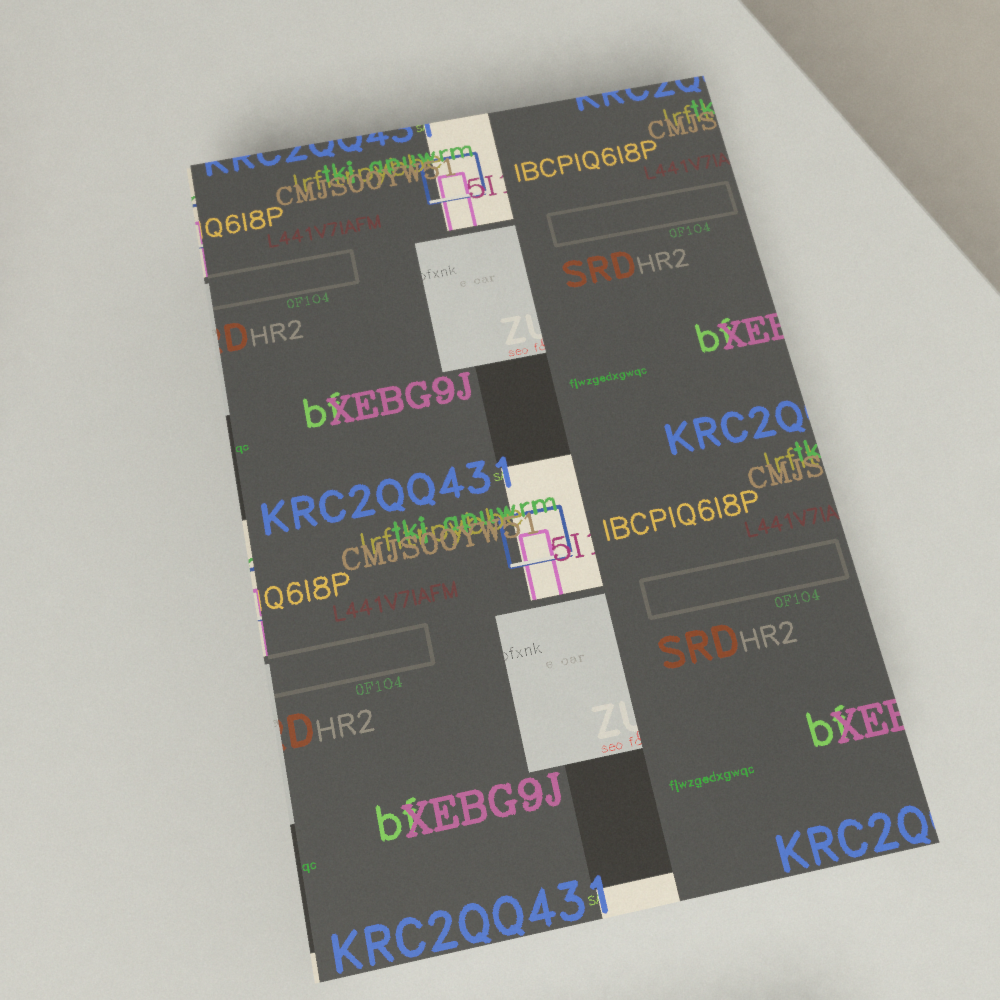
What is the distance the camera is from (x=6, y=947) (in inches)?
10.29

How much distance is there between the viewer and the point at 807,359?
11.99 inches

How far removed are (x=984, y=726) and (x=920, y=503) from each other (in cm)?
5.2

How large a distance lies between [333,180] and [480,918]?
0.158 m

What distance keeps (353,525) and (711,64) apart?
16.4 centimetres

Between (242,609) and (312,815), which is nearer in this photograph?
(312,815)

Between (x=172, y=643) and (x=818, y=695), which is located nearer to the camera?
(x=818, y=695)

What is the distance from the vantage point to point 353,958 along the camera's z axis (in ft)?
0.754

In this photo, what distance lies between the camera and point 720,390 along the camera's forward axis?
26.5 cm

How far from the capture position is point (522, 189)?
0.279m

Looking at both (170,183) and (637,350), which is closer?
(637,350)

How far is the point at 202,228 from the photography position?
27.5cm

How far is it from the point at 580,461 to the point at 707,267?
0.174ft

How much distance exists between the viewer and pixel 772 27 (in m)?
0.594

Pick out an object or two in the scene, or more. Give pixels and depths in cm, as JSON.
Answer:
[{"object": "book", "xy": [537, 530], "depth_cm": 25.5}]

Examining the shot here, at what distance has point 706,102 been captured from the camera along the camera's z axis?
28.7cm

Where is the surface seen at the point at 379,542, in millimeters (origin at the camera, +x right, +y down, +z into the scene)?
(-24, 9, 254)

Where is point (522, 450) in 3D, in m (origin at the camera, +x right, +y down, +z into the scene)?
(0.005, -0.010, 0.260)
